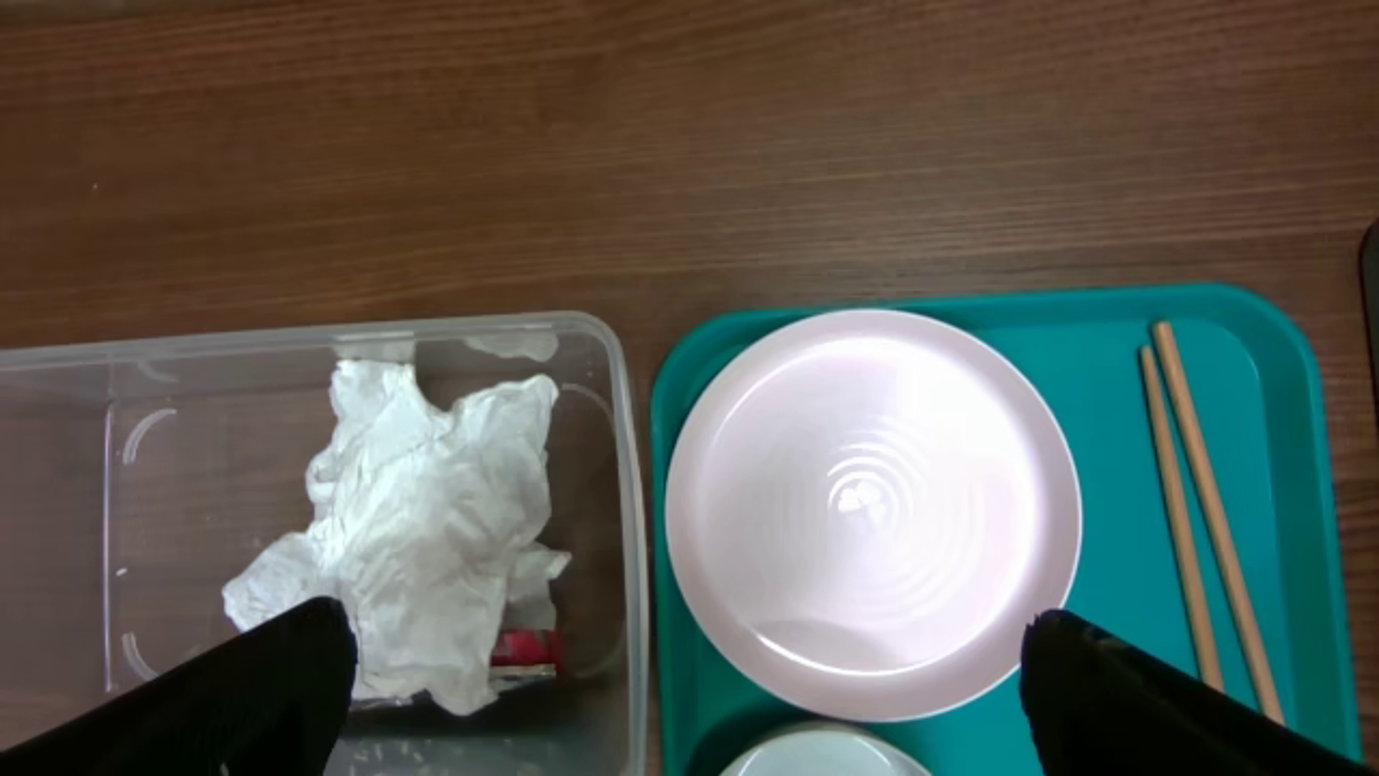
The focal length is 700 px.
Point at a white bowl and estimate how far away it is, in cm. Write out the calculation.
Location: (873, 503)
Edge pixels: (751, 678), (992, 350)
Size in the image = sqrt((992 - 751)^2 + (678 - 350)^2) = 407 px
Physical size ≈ 18.9 cm
Distance from the camera = focal length * physical size / size in the image = 700 * 18.9 / 407 = 32.5 cm
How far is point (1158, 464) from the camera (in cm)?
33.3
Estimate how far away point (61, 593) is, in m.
0.371
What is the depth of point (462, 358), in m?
0.345
